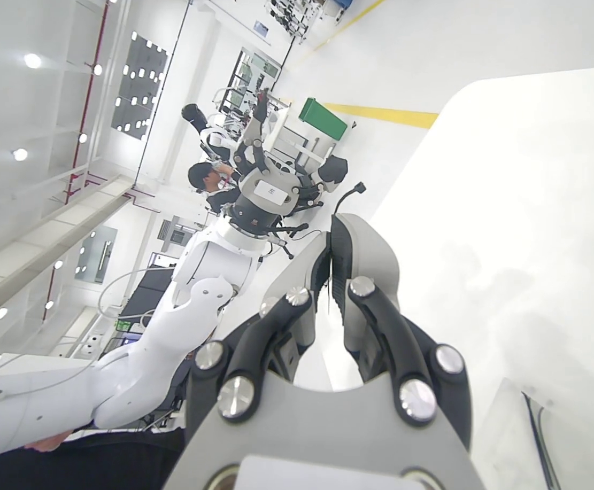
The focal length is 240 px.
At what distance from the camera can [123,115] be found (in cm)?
684.5

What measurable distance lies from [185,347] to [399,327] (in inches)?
16.35

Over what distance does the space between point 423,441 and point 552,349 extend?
0.852ft

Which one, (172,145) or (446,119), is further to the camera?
(172,145)

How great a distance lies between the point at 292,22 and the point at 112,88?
188.44 inches

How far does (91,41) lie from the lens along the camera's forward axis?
18.202 ft

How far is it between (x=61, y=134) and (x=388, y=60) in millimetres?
7067

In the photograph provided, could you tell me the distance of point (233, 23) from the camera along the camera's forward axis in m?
6.131

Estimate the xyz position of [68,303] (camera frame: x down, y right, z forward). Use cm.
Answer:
(137.4, -543.1, 674.6)

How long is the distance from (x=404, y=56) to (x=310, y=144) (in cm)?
157.9

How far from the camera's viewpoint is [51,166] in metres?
5.923

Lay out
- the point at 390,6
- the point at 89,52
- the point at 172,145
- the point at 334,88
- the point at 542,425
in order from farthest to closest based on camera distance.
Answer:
the point at 172,145
the point at 89,52
the point at 334,88
the point at 390,6
the point at 542,425

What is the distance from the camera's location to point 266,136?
8.734ft

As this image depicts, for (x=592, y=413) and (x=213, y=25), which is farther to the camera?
(x=213, y=25)

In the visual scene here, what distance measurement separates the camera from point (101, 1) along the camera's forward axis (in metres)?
5.304

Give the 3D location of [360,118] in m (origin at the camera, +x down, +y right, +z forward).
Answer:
(-1.281, 0.646, 2.241)

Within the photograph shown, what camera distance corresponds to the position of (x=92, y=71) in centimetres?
588.4

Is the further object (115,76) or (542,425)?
(115,76)

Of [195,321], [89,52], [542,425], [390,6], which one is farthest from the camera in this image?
[89,52]

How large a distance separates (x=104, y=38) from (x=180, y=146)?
260.6 centimetres

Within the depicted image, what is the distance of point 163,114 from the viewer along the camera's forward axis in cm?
691.9

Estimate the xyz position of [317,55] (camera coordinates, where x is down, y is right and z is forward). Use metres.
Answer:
(-3.867, 0.447, 4.565)

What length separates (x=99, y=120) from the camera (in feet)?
21.450
